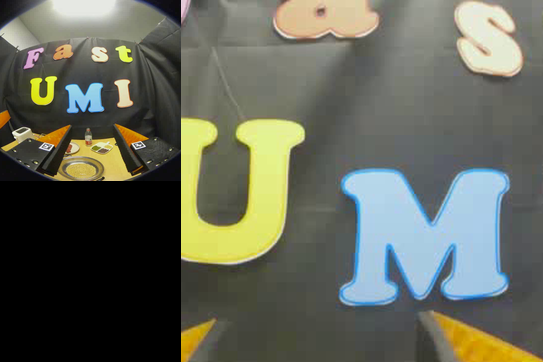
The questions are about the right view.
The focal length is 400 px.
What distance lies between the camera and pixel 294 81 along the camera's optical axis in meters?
0.819

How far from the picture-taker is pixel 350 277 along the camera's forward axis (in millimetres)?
762

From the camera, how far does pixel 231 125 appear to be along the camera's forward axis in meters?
0.783

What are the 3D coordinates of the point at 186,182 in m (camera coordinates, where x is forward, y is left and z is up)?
(0.737, 0.353, -0.008)

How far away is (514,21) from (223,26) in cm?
72.2

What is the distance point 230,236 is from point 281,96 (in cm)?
35.2

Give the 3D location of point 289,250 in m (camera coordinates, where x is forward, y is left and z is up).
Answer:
(0.748, 0.139, -0.158)

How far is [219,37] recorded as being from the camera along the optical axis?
2.674 feet

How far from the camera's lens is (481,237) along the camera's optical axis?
0.795 m

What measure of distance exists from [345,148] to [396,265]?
290mm

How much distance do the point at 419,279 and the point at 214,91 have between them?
0.629 meters

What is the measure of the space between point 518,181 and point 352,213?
14.69 inches

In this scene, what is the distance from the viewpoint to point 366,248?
2.521 ft

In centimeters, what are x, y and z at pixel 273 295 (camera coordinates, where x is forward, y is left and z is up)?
(73.7, 16.9, -26.1)

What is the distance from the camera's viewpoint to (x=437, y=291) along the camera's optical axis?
2.552 feet

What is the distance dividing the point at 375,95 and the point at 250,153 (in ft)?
0.990

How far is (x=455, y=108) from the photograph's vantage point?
2.757ft

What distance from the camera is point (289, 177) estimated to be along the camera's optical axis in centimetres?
77.9
